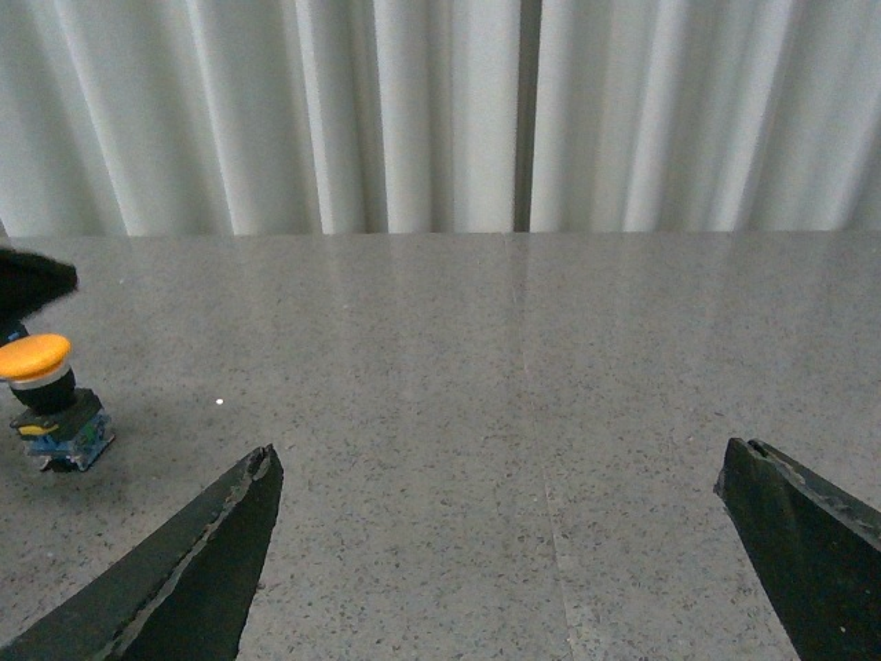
Measured at the fingertips, my distance to the yellow button near (x=32, y=357) is 301 mm.
